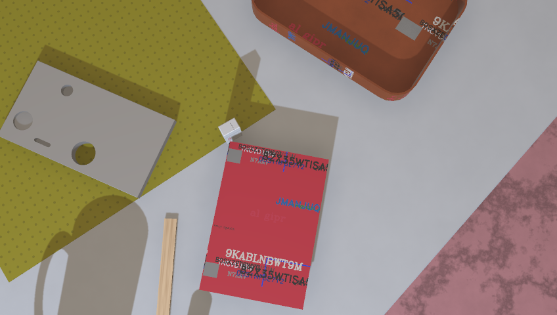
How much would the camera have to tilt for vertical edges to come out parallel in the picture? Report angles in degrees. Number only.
81
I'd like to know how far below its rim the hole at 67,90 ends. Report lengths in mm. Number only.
8
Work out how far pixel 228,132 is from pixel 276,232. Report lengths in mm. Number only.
137
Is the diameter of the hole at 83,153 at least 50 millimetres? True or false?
false
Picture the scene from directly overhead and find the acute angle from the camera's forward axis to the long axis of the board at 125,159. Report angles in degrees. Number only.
70
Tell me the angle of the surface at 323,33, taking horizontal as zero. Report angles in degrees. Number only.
0
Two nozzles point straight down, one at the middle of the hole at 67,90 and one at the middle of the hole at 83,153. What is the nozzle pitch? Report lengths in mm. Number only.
88
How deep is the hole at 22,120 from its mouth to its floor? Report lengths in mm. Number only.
4
